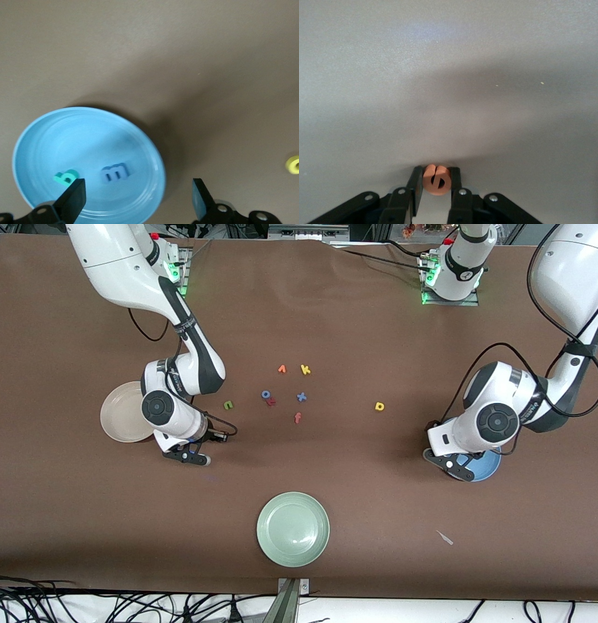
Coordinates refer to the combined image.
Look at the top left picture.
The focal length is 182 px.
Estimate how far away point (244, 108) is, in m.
0.225
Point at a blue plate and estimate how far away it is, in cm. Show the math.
Pixel: (33, 141)
Opposite edges: (12, 165), (164, 165)
Size in the image = 164 - 12 = 152 px
Physical size ≈ 19.2 cm
Distance = focal length · physical size / size in the image = 182 · 19.2 / 152 = 23.0 cm
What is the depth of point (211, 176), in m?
0.256
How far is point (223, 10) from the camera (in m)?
0.193
